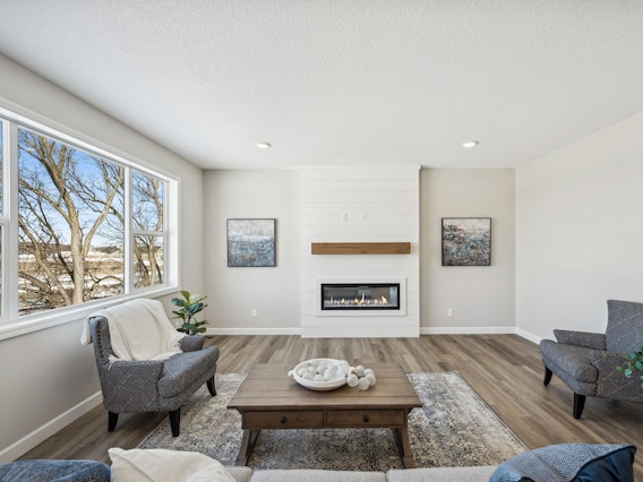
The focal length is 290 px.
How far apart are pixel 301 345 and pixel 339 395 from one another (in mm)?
2286

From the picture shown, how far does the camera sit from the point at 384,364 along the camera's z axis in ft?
7.73

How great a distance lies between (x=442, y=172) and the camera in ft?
14.9

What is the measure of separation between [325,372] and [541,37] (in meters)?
2.46

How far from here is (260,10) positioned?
1535mm

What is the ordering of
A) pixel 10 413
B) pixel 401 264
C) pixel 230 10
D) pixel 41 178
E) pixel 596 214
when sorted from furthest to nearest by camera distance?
pixel 401 264, pixel 596 214, pixel 41 178, pixel 10 413, pixel 230 10

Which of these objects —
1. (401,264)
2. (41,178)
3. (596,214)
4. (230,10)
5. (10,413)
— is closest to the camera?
(230,10)

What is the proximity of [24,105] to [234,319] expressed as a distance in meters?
3.43

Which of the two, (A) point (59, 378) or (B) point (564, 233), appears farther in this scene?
(B) point (564, 233)

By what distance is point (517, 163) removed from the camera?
4229mm

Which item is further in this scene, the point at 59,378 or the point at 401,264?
the point at 401,264

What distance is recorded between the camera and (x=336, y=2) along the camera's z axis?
1.48 metres

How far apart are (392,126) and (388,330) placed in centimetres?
294

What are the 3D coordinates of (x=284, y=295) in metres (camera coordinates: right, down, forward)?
(-0.56, 0.86, 4.64)

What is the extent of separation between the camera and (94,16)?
1606 mm

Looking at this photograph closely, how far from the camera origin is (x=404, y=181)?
4.41 m

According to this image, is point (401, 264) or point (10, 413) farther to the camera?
point (401, 264)

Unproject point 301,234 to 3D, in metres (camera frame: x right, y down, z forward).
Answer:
(-0.29, -0.10, 4.50)

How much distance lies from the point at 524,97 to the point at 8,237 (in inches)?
155

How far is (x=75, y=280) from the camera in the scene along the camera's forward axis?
2.66 meters

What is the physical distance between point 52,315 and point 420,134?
12.1 feet

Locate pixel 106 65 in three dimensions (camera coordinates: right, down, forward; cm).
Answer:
(-143, -118, 202)

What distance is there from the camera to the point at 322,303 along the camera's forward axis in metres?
4.50
